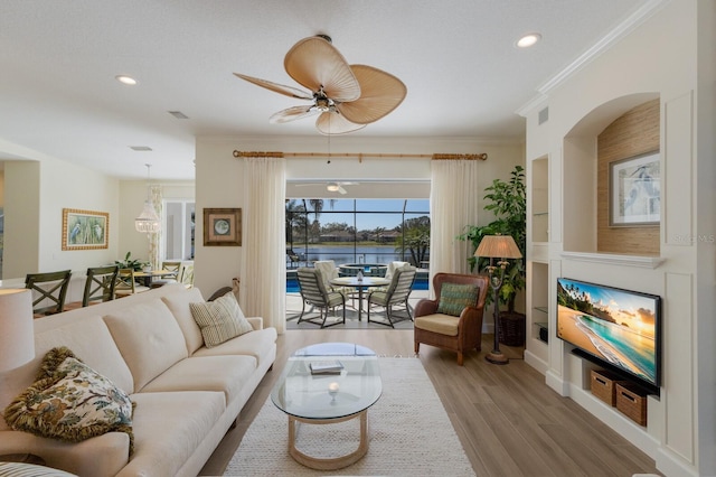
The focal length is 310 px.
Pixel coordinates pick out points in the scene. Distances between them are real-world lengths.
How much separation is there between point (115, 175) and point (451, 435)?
8612 mm

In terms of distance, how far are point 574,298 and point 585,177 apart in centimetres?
115

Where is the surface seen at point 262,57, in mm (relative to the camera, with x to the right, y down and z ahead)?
(-825, -1559, 2654)

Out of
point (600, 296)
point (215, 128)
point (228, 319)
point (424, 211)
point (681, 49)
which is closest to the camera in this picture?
point (681, 49)

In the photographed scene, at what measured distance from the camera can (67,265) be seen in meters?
6.21

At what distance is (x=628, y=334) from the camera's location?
2.19m

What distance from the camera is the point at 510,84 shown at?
123 inches

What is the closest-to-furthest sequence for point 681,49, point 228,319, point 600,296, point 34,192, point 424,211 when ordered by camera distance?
point 681,49 → point 600,296 → point 228,319 → point 34,192 → point 424,211

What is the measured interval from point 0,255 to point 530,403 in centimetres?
878

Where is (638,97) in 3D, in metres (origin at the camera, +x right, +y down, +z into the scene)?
(2.08, -1.04, 2.29)

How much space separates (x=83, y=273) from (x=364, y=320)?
15.7 ft

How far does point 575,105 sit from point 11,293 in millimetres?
3949

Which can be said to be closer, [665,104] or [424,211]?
[665,104]

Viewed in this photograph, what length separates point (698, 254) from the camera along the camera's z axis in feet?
5.81

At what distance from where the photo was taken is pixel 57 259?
5.99 meters

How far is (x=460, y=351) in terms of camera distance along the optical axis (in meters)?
3.51

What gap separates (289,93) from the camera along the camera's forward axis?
2.15 m

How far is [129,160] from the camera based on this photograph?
19.6 ft

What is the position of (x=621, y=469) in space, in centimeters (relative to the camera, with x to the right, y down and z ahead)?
(167, 146, 195)

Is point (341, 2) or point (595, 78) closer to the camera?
point (341, 2)

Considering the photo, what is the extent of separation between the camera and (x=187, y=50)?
254cm

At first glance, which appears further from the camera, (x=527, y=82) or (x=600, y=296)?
(x=527, y=82)

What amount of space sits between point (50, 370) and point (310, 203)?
26.5 feet
